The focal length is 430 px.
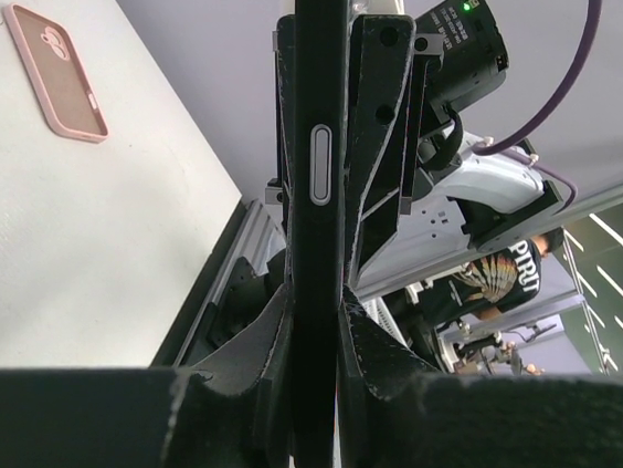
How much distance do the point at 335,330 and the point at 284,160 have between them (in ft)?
0.43

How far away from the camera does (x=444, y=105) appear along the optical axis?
27.5 centimetres

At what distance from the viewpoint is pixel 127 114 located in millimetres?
586

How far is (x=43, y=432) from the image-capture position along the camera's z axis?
0.03 m

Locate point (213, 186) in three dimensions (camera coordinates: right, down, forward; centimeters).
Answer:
(-16.4, -8.0, 73.5)

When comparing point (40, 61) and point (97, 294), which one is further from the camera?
point (40, 61)

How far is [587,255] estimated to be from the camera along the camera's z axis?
3730 mm

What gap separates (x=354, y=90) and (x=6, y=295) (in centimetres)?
31.4

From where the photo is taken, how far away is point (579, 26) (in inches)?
27.15

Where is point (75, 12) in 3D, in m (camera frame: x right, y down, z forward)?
(-0.307, -0.288, 0.571)

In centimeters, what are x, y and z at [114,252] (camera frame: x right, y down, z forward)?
(-20.8, 2.0, 46.1)

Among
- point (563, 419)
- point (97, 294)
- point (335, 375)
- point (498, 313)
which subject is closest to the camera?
point (563, 419)

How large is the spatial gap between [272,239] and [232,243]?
15.8cm

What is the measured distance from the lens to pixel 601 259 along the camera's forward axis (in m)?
3.73

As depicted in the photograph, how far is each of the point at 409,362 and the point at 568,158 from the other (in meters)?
0.87

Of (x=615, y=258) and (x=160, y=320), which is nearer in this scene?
(x=160, y=320)

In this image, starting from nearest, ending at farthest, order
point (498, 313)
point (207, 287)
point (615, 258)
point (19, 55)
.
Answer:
point (19, 55), point (207, 287), point (498, 313), point (615, 258)

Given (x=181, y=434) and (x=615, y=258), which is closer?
(x=181, y=434)

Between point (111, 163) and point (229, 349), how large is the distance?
0.49 m

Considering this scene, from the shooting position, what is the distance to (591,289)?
3.85 metres

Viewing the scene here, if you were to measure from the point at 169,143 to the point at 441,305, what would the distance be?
189.4 centimetres

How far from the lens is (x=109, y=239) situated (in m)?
0.46

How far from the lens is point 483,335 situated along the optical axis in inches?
96.16
